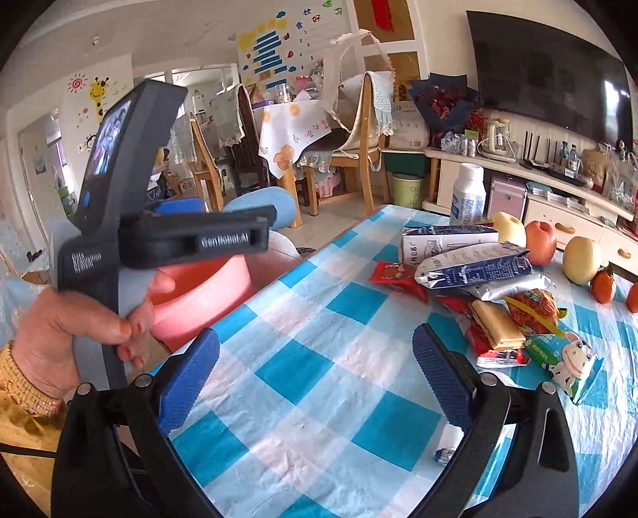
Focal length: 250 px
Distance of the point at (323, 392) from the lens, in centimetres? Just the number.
19.1
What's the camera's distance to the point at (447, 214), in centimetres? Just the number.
129.2
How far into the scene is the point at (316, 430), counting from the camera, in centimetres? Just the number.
16.0
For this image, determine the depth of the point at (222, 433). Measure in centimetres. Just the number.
15.8
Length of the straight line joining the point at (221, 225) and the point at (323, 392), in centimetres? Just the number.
16.1
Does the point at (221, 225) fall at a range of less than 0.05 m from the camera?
no
